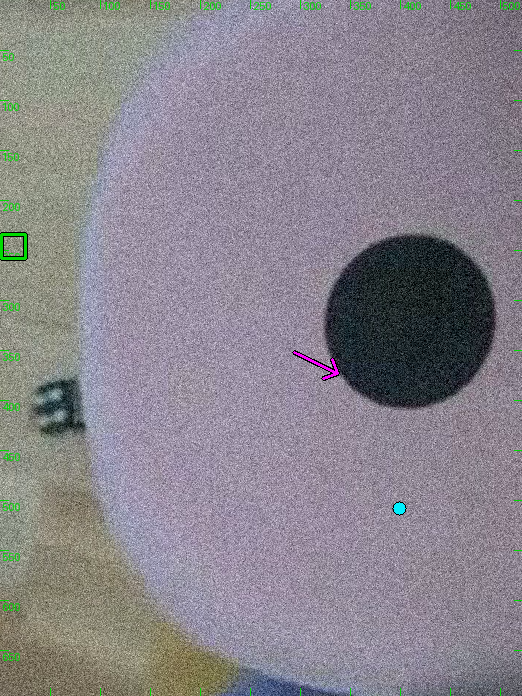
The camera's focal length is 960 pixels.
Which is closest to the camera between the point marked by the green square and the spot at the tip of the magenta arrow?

the spot at the tip of the magenta arrow

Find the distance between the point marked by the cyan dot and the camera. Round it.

9 cm

